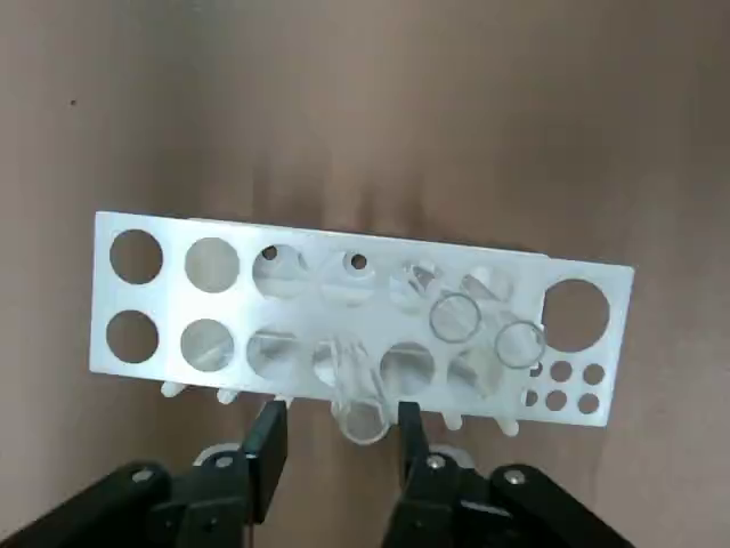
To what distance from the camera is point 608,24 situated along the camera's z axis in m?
0.26

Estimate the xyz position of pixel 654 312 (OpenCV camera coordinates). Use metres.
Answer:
(0.180, 0.020, 0.275)

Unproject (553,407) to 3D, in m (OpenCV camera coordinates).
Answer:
(0.079, 0.054, 0.187)

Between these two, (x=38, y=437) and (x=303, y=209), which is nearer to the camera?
(x=303, y=209)

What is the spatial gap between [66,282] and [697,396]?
41.1cm

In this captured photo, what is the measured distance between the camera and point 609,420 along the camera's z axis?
0.28 metres

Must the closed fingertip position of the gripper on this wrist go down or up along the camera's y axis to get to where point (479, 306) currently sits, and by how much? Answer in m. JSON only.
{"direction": "up", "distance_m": 0.040}

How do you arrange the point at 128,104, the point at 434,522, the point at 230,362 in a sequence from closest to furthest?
the point at 434,522, the point at 230,362, the point at 128,104

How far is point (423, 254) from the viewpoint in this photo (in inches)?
7.15

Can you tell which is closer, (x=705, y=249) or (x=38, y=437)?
(x=705, y=249)

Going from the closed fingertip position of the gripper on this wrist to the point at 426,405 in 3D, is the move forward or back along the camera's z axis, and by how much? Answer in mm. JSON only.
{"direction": "forward", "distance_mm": 31}

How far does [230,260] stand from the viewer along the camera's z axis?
19.1 centimetres

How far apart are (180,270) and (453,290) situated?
111mm

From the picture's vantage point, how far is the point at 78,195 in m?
0.28

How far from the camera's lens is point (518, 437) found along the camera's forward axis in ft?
0.94

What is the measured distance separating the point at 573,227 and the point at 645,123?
0.241ft

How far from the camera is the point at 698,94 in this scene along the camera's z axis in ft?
0.85

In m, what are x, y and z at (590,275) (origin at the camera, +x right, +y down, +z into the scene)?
(0.090, -0.002, 0.179)

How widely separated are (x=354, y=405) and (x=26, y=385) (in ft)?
0.81

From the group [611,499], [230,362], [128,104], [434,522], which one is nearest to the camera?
[434,522]

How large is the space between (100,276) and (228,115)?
0.13 metres

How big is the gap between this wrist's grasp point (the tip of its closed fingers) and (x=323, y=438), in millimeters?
145

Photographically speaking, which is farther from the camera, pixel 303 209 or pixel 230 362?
pixel 303 209

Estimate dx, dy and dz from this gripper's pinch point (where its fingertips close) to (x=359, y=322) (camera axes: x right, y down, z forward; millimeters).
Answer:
(5, -33, 25)

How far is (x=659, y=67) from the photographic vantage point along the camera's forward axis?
0.26m

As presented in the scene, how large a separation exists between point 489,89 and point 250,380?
21.2cm

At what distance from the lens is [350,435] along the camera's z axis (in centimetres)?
17.5
